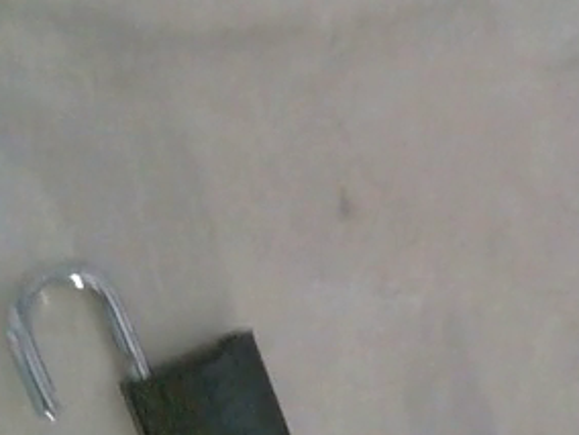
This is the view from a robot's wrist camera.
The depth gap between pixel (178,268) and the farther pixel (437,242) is 0.043 m.
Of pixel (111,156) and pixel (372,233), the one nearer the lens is pixel (111,156).
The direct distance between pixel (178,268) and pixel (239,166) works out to 0.031 m.
